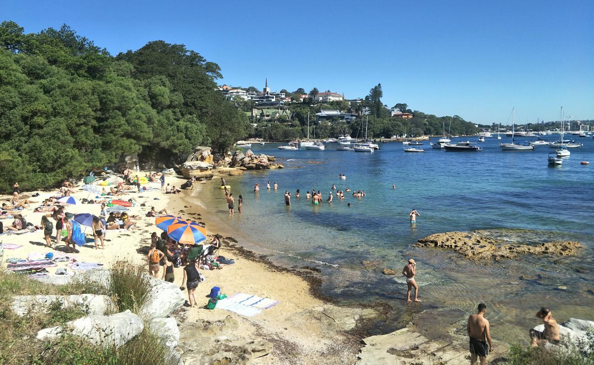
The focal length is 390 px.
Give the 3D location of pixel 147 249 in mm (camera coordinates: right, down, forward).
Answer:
(-6436, 2899, 16672)

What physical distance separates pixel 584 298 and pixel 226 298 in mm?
11881

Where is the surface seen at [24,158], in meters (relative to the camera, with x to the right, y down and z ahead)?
(-17.81, -1.60, 25.38)

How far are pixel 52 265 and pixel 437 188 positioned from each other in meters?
36.0

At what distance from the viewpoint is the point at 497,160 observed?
7856cm

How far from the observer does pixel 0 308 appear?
21.0ft

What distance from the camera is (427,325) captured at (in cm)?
1102

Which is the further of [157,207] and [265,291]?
[157,207]

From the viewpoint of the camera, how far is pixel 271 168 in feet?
193

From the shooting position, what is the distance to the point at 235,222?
24.8 m

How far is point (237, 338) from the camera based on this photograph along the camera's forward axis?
920cm

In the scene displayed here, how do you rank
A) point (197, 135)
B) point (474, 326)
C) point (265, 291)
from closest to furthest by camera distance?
point (474, 326), point (265, 291), point (197, 135)

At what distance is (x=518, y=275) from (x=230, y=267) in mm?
11424

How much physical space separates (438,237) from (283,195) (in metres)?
17.5

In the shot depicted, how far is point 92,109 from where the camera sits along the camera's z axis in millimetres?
33625

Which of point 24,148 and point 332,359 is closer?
point 332,359

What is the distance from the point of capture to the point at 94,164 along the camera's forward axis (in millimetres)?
32688

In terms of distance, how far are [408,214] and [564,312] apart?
15.0 m

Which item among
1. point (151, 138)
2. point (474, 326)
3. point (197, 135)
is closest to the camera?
point (474, 326)

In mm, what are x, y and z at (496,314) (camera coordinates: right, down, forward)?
(6116, 4033, 11859)

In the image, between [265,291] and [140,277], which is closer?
[140,277]

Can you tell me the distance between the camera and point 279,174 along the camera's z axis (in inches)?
2050

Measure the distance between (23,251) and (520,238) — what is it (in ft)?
74.8
